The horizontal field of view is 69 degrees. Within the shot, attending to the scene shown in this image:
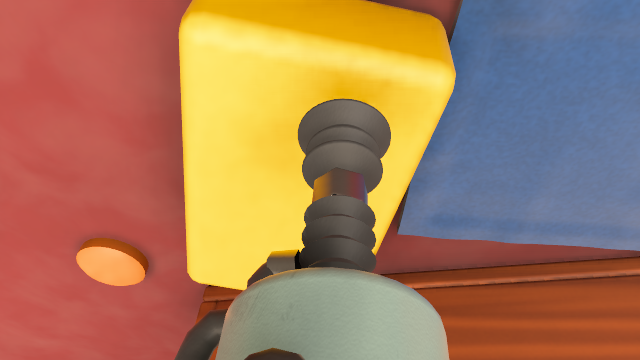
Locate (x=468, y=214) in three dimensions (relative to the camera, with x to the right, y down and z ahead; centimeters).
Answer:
(7.9, 1.8, 24.6)

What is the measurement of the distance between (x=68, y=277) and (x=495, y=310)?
0.286 meters

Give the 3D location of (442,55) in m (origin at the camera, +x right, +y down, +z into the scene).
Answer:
(0.039, -0.040, 0.149)

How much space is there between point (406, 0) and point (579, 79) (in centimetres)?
7.7

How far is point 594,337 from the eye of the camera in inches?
9.42

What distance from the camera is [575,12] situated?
164 mm

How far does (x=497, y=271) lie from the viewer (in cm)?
27.8

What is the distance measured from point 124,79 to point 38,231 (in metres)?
0.148

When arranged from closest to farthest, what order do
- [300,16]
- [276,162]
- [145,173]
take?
[300,16] < [276,162] < [145,173]

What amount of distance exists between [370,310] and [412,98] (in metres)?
0.095

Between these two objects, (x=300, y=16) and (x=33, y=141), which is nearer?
(x=300, y=16)

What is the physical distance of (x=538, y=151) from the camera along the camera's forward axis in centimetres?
21.2

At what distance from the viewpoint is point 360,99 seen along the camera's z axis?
149mm

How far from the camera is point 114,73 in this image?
203 mm

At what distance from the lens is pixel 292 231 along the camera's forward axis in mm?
201

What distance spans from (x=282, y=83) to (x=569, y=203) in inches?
6.66

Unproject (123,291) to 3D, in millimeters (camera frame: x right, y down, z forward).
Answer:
(-143, 81, 338)

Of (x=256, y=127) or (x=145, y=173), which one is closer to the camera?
(x=256, y=127)

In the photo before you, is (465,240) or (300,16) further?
(465,240)

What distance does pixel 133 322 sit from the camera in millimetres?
372

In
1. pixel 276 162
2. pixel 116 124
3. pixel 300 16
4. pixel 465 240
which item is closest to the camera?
pixel 300 16

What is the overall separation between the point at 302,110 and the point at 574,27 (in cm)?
10.5

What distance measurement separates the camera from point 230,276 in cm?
23.0
